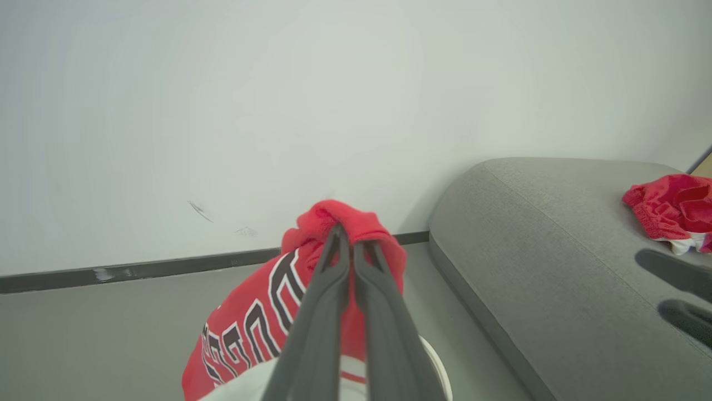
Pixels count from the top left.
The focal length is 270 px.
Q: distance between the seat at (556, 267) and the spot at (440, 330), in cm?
29.0 centimetres.

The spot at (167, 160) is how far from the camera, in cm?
42.3 centimetres.

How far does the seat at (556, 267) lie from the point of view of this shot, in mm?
431 millimetres.

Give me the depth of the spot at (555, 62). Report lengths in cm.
55.1 centimetres.

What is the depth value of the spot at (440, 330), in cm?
60.5 centimetres.

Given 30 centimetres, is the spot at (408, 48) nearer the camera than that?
No.

